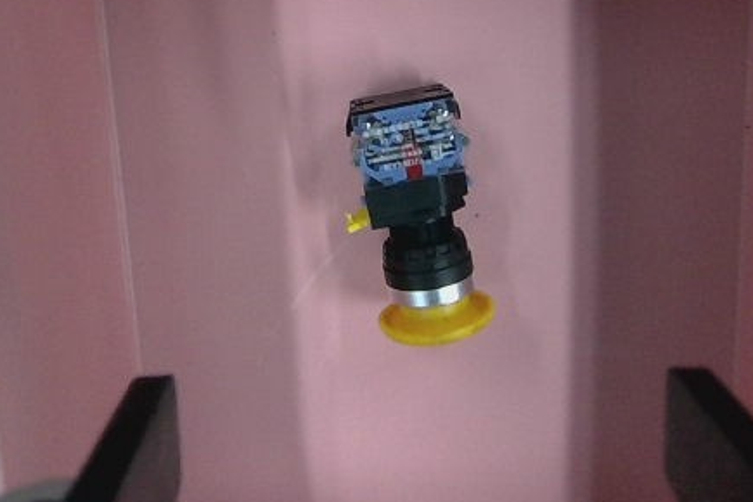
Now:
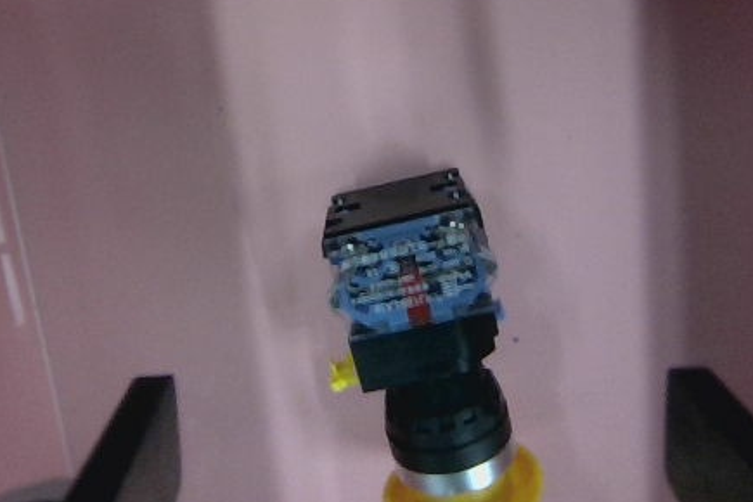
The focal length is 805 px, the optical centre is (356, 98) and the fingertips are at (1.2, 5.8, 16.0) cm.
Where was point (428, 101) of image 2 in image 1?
[423, 34]
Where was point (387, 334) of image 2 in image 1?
[391, 186]
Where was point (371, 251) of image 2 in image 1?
[383, 126]
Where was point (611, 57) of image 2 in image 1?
[552, 11]
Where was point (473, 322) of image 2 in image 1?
[451, 179]
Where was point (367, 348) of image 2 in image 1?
[376, 196]
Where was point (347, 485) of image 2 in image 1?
[346, 323]
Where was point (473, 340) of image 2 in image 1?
[450, 192]
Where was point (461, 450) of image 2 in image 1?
[438, 273]
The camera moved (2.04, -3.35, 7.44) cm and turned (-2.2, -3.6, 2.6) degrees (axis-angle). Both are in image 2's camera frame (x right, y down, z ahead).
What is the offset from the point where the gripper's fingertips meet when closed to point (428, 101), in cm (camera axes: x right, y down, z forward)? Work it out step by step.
Same point in image 1: (423, 34)
Lens distortion: small
Corrected for the turn = (423, 34) rotated by (2.2, 3.6, -2.6) degrees = (471, -2)
Shift in y = -2 − 101 = -103 px
Pixels from centre = -2 − 98 = -100 px
Depth = (focal length × move down − pixels from centre × move ahead) ÷ shift = (805 × (-3.35) − (-100) × 7.44) ÷ (-103) = (-2696.75 − (-744)) ÷ (-103) = -1952.75 ÷ (-103) = 19.0 cm
Right of the camera = (x − centre x) × depth ÷ focal length = (428 − 356) × 19.0 ÷ 805 = 1.7 cm
Down from the camera = (y − centre y) × depth ÷ focal length = (101 − 98) × 19.0 ÷ 805 = 0.1 cm
Offset = (right, down, depth) − fingertips = (1.7, 0.1, 19.0) − (1.2, 5.8, 16.0) = (0.5, -5.7, 3.0) cm
Is that point where the fingertips would close? no
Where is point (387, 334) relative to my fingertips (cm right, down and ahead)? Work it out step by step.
Same point in image 1: (391, 186)
Lens distortion: small
Corrected for the turn = (391, 186) rotated by (2.2, 3.6, -2.6) degrees = (445, 152)
Shift in y = 152 − 334 = -182 px
Pixels from centre = 152 − 98 = 54 px
Depth = (focal length × move down − pixels from centre × move ahead) ÷ shift = (805 × (-3.35) − 54 × 7.44) ÷ (-182) = (-2696.75 − 401.76) ÷ (-182) = -3098.51 ÷ (-182) = 17.0 cm
Right of the camera = (x − centre x) × depth ÷ focal length = (387 − 356) × 17.0 ÷ 805 = 0.7 cm
Down from the camera = (y − centre y) × depth ÷ focal length = (334 − 98) × 17.0 ÷ 805 = 5.0 cm
Offset = (right, down, depth) − fingertips = (0.7, 5.0, 17.0) − (1.2, 5.8, 16.0) = (-0.5, -0.8, 1.0) cm
Is that point where the fingertips would close? maybe
